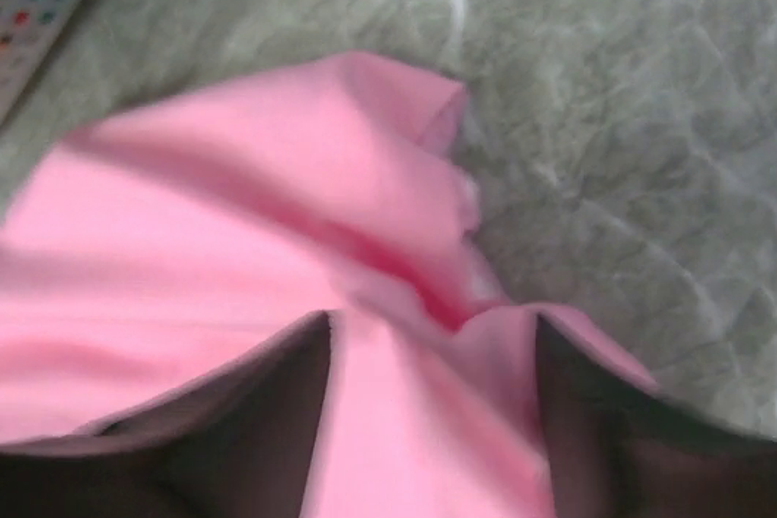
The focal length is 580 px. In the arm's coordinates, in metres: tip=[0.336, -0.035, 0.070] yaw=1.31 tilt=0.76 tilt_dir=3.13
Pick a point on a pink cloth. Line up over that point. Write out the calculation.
Pink cloth: pixel (202, 218)
Spot straight below the gripper: (446, 311)
Gap right in the picture ~ -0.075 m
Gap up in the picture ~ 0.025 m
Picture right, in the arm's axes = (cos(yaw), sin(yaw)) = (cos(1.31), sin(1.31)) = (0.258, 0.966)
Picture up, in the arm's axes = (-sin(yaw), cos(yaw)) = (-0.966, 0.258)
Move = gap right * picture right + gap up * picture up = -0.075 * (0.258, 0.966) + 0.025 * (-0.966, 0.258) = (-0.043, -0.066) m
Goal = tip + move = (0.336, -0.035) + (-0.043, -0.066) = (0.293, -0.101) m
Distance to move = sqrt((-0.043)**2 + (-0.066)**2) = 0.079 m
Already lined up (within 0.02 m)? 0.079 >= 0.02, so no
